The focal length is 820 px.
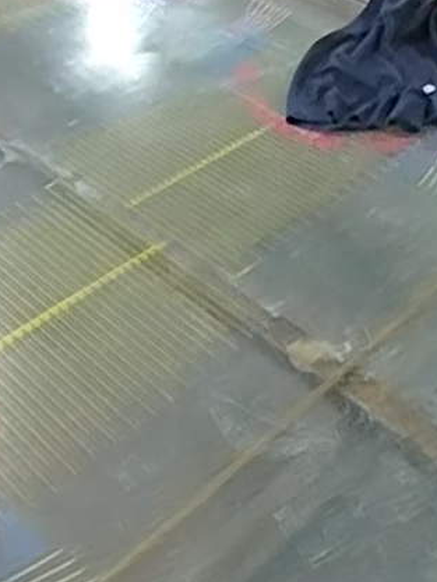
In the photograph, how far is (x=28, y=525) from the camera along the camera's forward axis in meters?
0.572

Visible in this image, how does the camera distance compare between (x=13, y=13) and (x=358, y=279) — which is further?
(x=13, y=13)

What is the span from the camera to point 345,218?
0.855m

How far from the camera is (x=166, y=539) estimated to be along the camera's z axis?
579 millimetres

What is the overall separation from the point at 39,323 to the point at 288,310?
0.219 metres

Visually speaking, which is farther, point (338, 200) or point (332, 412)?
point (338, 200)

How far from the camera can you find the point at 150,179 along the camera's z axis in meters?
0.867

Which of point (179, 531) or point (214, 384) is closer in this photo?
point (179, 531)

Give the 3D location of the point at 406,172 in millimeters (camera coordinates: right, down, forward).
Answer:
(206, -132, 929)

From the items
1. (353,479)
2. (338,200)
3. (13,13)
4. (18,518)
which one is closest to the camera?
(18,518)

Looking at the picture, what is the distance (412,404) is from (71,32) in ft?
2.192

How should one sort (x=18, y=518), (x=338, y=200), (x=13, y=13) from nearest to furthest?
(x=18, y=518), (x=338, y=200), (x=13, y=13)

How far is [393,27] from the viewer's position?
3.819 feet

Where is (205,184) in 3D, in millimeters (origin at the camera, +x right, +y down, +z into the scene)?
(-13, -113, 872)

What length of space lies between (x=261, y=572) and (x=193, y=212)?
0.372 meters

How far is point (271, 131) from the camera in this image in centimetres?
96.0

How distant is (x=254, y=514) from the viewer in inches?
23.91

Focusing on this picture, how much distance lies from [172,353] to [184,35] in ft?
2.044

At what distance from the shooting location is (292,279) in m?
0.778

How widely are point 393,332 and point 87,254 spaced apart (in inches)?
11.10

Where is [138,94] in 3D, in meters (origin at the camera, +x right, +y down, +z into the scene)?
(-0.096, -0.241, 0.988)

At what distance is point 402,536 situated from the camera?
1.990 ft

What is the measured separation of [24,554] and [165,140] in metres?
0.515
